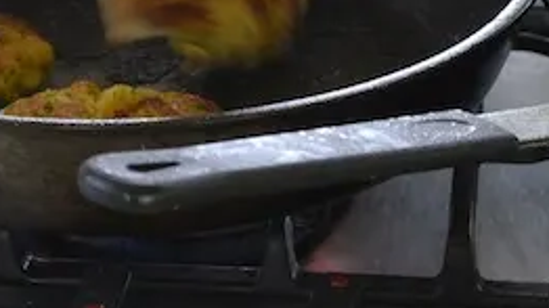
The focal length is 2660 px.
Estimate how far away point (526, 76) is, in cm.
101.9
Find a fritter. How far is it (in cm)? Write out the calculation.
Position in the image: (110, 103)
Opposite edges: (7, 107), (218, 107)
Size in pixels = 218 - 7 = 211 px
Actual size ≈ 7.3 cm
Distance from the camera = focal length · actual size / size in pixels = 2660 · 7.3 / 211 = 92.0 cm
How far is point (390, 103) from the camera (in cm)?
84.7
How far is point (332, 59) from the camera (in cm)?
99.9
